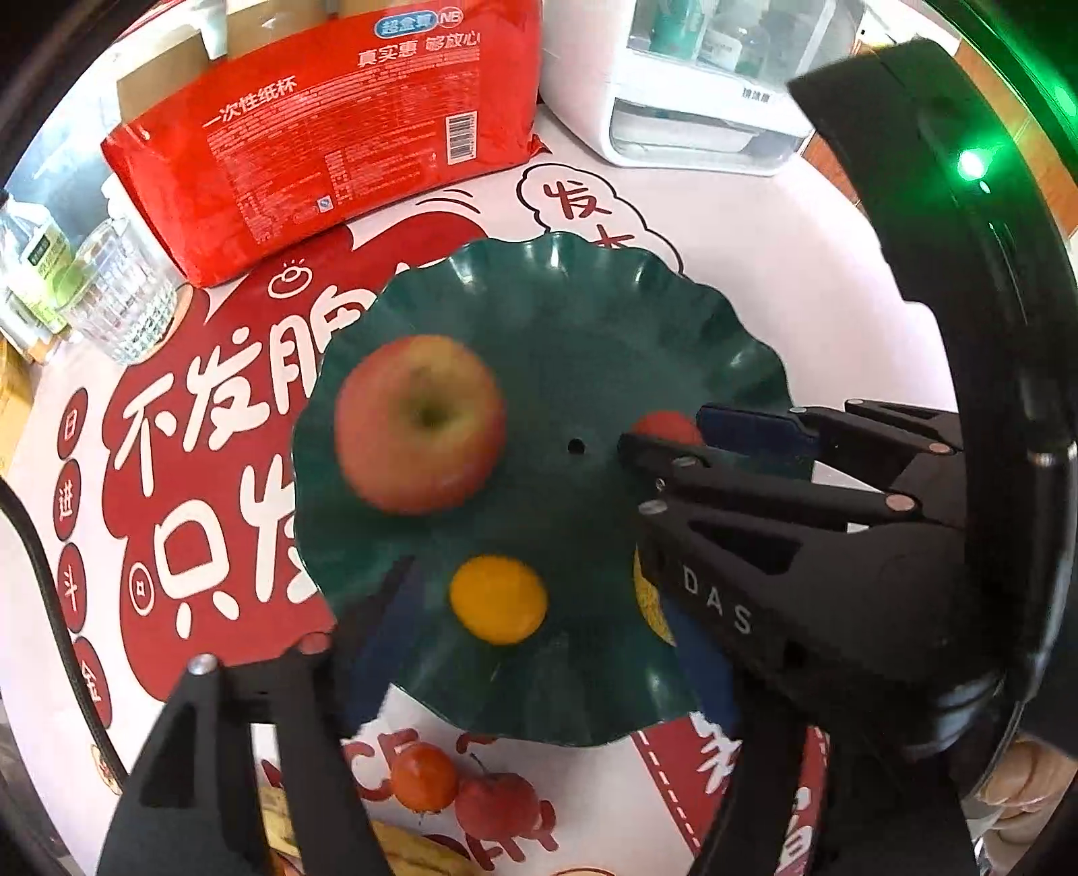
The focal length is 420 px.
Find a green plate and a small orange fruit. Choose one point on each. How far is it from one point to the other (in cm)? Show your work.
Green plate: at (594, 302), depth ≈ 20.5 cm
Small orange fruit: at (498, 598), depth ≈ 14.1 cm
Difference across the image ≈ 13.8 cm
Depth difference = 20.5 − 14.1 = 6.4 cm
Total distance = √(difference across the image² + depth difference²) = √(13.8² + 6.4²) = 15.2 cm
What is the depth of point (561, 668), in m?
0.148
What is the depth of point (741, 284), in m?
0.245
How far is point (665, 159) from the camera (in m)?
0.279
